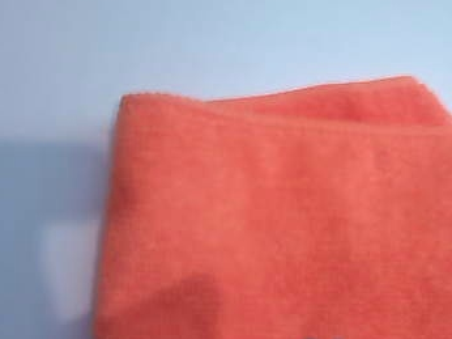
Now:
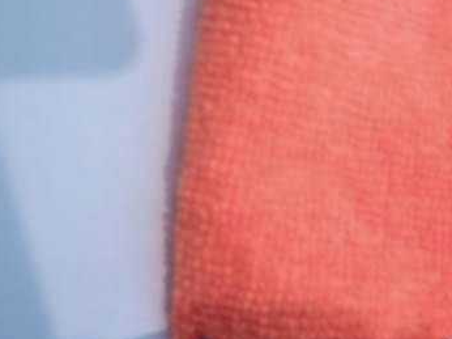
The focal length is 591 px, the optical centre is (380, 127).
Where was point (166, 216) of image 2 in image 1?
out of view
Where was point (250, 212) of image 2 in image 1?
out of view
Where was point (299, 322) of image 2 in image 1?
out of view
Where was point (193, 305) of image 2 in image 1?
out of view
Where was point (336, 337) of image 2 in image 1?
out of view
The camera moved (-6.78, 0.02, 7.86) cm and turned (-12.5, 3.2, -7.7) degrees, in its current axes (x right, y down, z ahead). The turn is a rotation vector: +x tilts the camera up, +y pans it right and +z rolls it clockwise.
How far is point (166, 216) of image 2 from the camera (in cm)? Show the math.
Match in image 1: out of view, so can't triangulate
Estimated depth ≈ 11.0 cm
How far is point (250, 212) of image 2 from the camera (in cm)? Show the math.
Match in image 1: out of view, so can't triangulate
Estimated depth ≈ 10.0 cm
